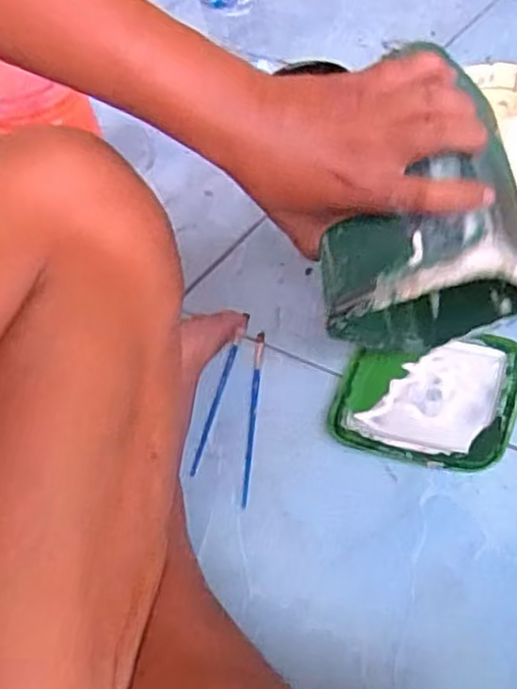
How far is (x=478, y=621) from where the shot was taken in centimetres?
39.2

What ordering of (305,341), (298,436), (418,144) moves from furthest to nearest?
1. (305,341)
2. (298,436)
3. (418,144)

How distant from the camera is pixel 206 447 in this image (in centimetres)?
52.2

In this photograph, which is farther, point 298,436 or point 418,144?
point 298,436

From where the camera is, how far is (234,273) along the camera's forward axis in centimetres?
65.7

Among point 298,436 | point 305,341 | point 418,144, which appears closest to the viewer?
point 418,144

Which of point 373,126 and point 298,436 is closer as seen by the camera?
point 373,126

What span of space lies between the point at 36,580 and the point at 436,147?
298mm

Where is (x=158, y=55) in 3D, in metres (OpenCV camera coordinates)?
(-0.044, -0.139, 0.382)

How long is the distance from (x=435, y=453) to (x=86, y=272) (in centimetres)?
24.9

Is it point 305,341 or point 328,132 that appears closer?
point 328,132

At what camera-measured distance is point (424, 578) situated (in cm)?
41.9

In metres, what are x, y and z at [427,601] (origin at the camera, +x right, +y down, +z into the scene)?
(0.105, 0.160, 0.408)

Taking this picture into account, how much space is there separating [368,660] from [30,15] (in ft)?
1.219

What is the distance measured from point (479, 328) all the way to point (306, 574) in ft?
0.701

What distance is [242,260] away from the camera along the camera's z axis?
0.675m

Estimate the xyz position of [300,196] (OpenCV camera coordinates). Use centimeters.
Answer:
(2.7, -7.9, 40.4)

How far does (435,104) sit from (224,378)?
0.882 ft

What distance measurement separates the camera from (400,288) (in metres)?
0.389

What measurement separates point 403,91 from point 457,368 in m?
0.214

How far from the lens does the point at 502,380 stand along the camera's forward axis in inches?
19.76

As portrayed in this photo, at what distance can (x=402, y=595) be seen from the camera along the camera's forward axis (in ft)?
1.359

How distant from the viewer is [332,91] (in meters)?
0.397
